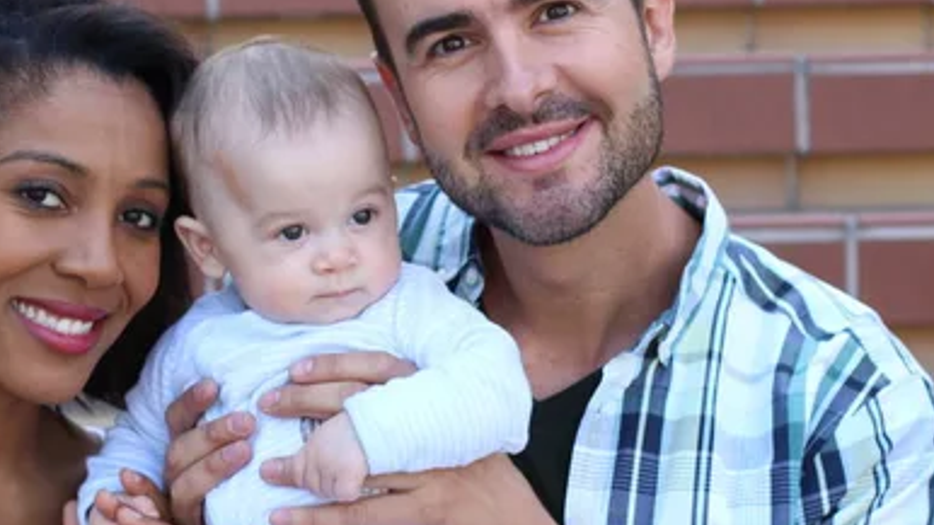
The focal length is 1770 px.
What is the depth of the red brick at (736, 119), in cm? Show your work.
Edge pixels: (665, 112), (793, 112)
Actual span ≈ 28.5 cm
Apparent span = 793 - 665 = 128 px
Depth = focal length · actual span / apparent span = 1770 · 28.5 / 128 = 394.1 cm
